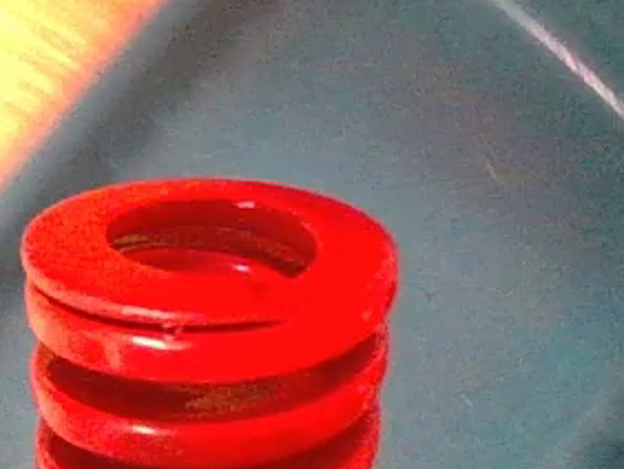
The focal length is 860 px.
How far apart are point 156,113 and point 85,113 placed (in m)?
0.021

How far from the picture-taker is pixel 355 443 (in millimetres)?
78

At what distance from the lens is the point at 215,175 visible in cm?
21.5

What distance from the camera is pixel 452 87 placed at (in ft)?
0.749

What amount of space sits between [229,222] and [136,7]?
0.137 metres

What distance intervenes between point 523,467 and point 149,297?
0.187 m

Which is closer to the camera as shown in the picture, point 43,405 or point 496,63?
point 43,405

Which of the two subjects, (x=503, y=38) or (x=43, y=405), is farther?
(x=503, y=38)

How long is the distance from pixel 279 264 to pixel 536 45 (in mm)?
163

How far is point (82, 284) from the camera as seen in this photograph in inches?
2.77

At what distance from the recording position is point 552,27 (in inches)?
9.14

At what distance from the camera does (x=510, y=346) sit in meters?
0.233

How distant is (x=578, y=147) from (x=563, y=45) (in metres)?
0.027

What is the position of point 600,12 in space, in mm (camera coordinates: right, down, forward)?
(71, -55, 224)

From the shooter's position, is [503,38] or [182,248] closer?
[182,248]

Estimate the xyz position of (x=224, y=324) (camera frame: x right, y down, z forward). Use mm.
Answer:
(-7, 7, 68)

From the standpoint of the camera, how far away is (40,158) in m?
0.199

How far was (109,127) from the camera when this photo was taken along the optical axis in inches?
8.15

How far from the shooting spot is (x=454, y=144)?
22.9 cm

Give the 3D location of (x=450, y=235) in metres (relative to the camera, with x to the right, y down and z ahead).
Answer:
(0.035, 0.000, 0.228)

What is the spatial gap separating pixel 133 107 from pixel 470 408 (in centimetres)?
11.6
